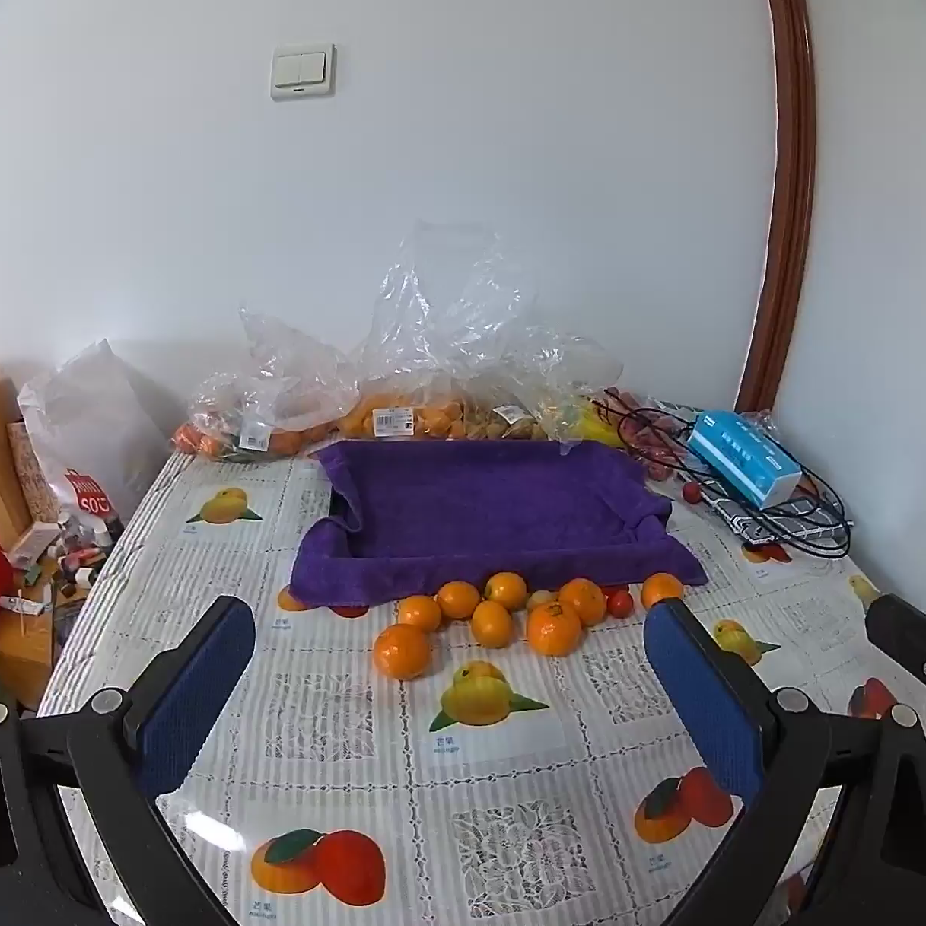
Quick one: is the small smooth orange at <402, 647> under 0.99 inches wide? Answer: No
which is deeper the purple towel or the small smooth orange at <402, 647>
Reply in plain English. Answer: Comparing the purple towel with the small smooth orange at <402, 647>, the object at greater depth is the purple towel.
